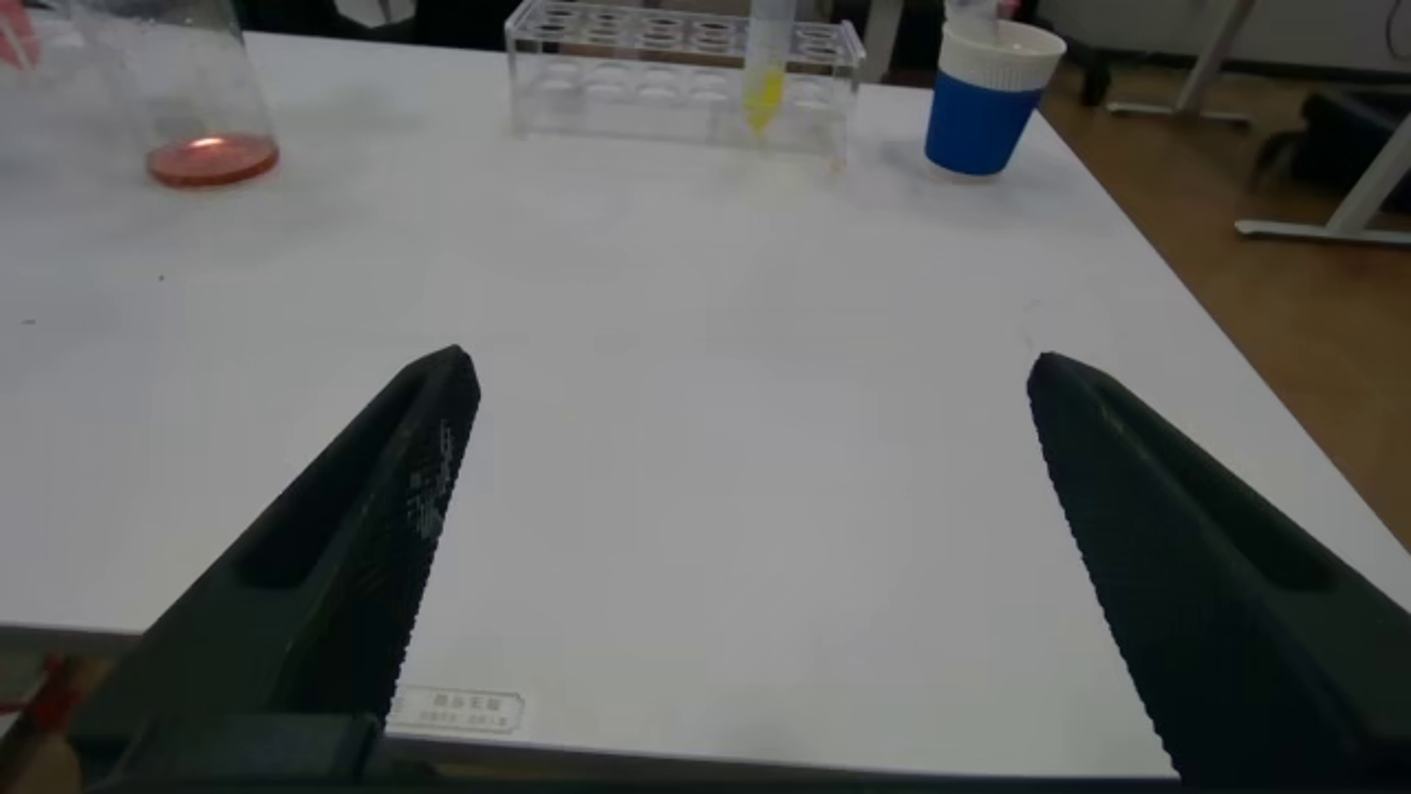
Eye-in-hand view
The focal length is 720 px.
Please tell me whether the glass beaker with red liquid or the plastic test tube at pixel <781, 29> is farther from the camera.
plastic test tube
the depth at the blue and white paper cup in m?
0.455
